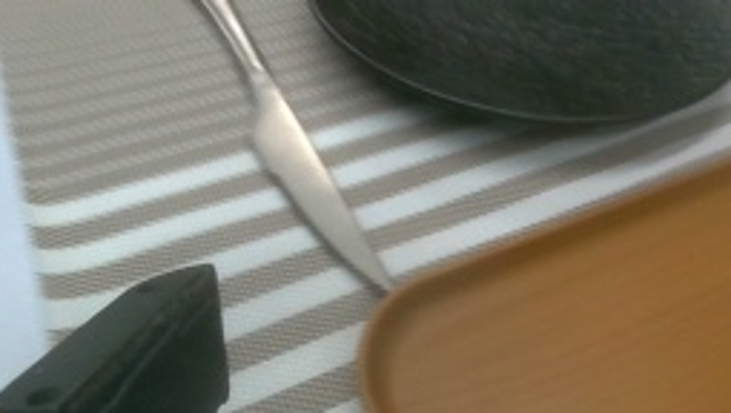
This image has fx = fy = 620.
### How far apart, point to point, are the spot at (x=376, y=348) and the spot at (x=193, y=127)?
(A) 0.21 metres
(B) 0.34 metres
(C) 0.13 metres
(C) 0.13 metres

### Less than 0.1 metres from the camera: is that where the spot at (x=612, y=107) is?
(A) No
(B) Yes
(A) No

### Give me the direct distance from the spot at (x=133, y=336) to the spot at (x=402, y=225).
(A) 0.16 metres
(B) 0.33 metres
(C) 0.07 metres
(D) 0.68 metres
(A) 0.16 metres

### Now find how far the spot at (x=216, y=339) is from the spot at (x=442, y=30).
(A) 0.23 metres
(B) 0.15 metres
(A) 0.23 metres

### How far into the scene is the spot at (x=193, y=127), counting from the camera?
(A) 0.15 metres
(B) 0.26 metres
(B) 0.26 metres

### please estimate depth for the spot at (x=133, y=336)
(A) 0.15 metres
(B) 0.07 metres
(B) 0.07 metres

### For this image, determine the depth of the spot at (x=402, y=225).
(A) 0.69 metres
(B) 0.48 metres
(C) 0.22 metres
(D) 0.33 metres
(C) 0.22 metres

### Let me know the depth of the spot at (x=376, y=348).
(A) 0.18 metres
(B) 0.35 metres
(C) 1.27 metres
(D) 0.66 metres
(A) 0.18 metres

